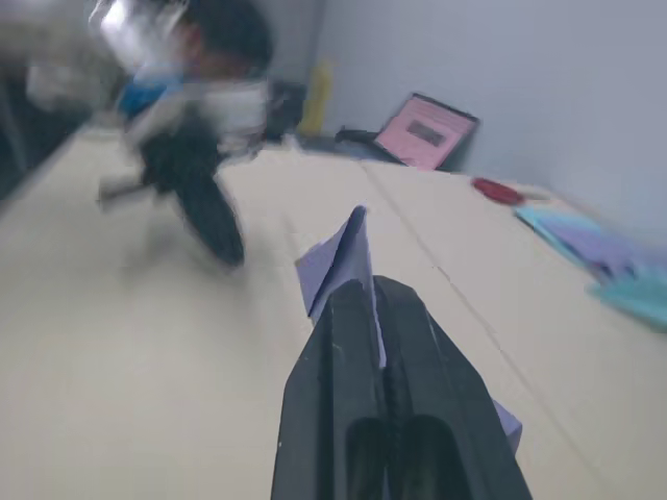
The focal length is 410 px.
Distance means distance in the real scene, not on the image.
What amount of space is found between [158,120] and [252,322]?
0.143 metres

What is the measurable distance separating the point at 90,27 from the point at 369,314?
272mm

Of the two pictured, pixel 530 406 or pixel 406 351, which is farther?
pixel 530 406

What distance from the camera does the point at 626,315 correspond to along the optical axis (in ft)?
1.382

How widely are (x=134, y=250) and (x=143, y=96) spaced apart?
11.5 centimetres

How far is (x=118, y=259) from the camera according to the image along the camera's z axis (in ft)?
0.961

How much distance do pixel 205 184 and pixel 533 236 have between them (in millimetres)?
453

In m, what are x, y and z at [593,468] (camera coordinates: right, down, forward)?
(0.160, 0.137, 0.248)

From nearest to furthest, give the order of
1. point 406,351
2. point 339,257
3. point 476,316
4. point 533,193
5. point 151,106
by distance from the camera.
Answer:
1. point 406,351
2. point 339,257
3. point 151,106
4. point 476,316
5. point 533,193

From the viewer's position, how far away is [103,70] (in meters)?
0.253

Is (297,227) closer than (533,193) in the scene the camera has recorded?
Yes

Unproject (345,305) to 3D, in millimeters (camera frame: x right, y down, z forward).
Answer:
(2, 12, 81)

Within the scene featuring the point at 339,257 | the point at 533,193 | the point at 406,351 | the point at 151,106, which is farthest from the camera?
the point at 533,193

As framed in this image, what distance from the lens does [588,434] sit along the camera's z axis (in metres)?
0.270

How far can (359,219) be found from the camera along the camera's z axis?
4.38 inches

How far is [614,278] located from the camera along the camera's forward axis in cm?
47.7

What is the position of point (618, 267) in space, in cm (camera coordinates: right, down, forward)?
(35.9, 2.6, 50.8)

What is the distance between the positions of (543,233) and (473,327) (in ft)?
0.991

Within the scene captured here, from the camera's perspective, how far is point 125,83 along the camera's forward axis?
252 millimetres

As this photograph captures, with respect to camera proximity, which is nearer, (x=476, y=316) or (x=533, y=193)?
(x=476, y=316)

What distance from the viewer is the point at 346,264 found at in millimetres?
109

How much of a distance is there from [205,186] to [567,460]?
0.950 ft

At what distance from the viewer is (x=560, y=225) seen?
60.9cm
